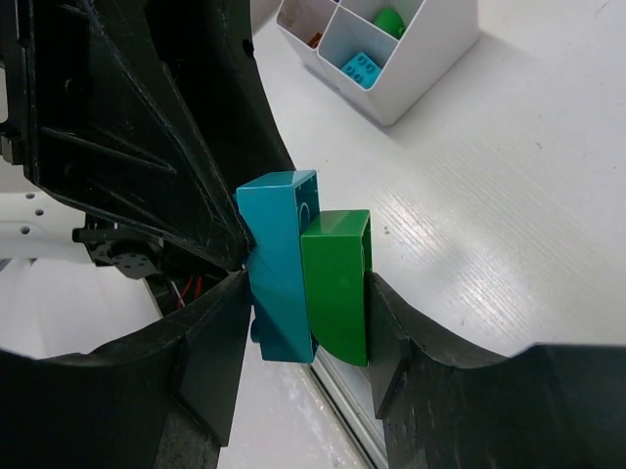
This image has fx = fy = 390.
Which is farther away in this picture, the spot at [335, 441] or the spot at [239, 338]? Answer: spot at [335, 441]
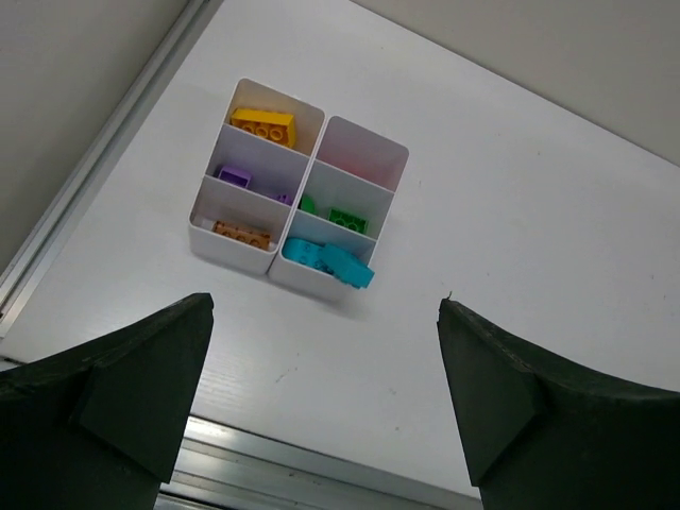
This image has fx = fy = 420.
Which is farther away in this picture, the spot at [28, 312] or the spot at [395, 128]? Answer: spot at [395, 128]
